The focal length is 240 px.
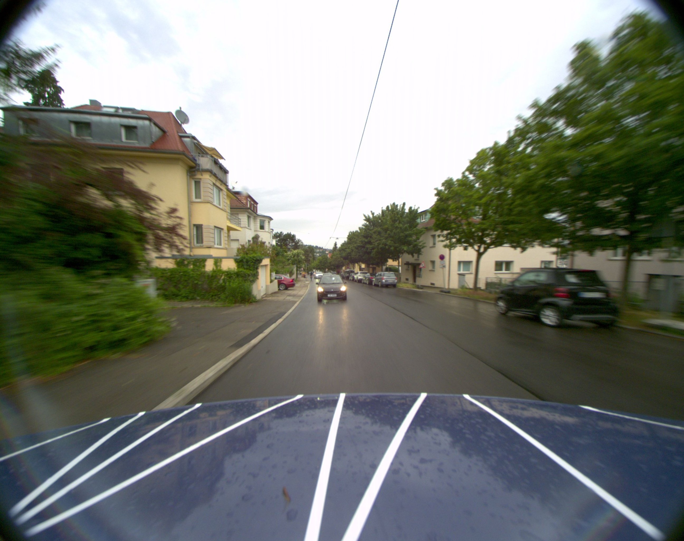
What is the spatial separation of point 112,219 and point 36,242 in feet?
3.97

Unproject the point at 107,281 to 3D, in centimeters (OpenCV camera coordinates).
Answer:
(-552, 20, 562)

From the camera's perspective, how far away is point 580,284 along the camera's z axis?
244 inches

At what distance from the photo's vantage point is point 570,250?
28.5ft

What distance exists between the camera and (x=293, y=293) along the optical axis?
63.9 feet

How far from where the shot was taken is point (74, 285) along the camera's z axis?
4.84m

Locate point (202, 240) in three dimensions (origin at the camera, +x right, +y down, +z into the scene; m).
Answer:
(-9.49, -2.22, 16.20)

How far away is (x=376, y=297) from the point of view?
15378 mm

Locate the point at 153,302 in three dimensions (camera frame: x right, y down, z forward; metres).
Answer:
(-4.50, 0.71, 5.71)

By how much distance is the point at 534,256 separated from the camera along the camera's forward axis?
2624 cm

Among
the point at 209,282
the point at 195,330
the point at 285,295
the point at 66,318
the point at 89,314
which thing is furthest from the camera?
the point at 285,295

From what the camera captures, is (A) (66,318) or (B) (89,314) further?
(B) (89,314)

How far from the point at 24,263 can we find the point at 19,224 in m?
0.71

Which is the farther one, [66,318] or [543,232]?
[543,232]

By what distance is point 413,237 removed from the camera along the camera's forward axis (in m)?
25.4

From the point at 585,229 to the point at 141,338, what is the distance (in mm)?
11794

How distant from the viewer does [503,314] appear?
317 inches

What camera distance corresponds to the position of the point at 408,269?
33.8 m

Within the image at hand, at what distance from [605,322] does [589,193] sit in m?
3.55

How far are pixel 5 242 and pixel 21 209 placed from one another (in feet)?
2.06

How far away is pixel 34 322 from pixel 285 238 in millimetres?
76265

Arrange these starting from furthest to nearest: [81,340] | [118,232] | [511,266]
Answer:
[511,266]
[118,232]
[81,340]
